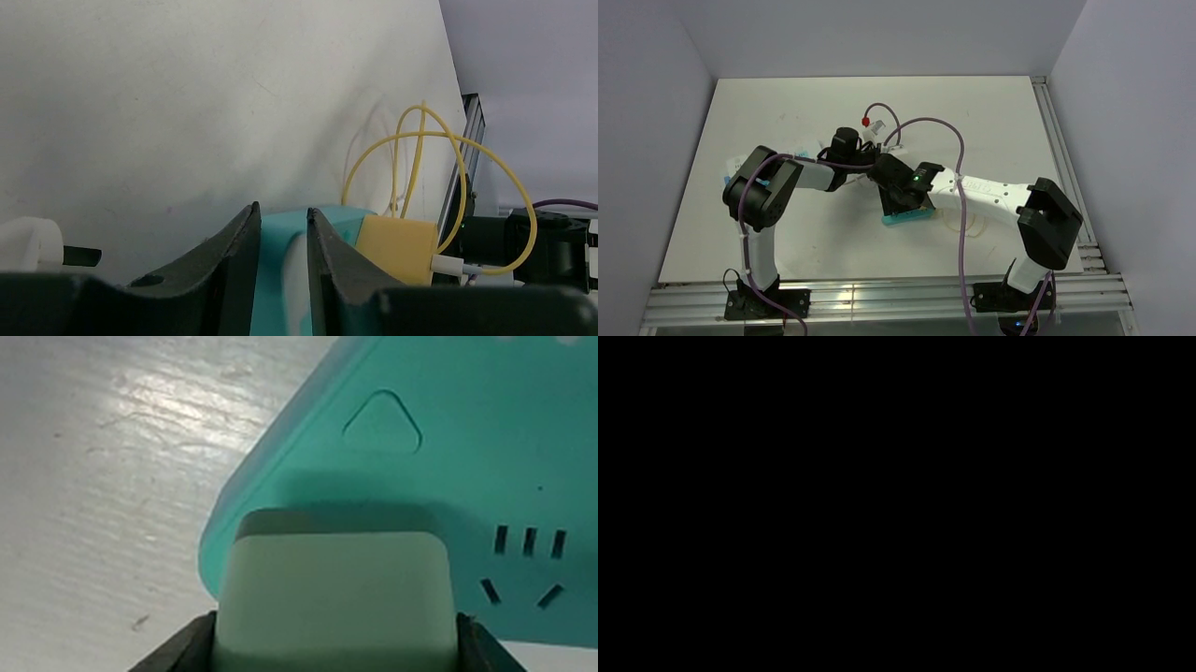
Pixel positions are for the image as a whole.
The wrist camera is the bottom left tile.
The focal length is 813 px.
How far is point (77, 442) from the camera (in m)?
0.211
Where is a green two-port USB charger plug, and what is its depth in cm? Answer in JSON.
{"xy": [333, 635], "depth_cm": 13.2}
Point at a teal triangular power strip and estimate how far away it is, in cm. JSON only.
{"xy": [557, 359], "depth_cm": 15.2}
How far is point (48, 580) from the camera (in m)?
0.226
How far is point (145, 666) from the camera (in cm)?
11.8
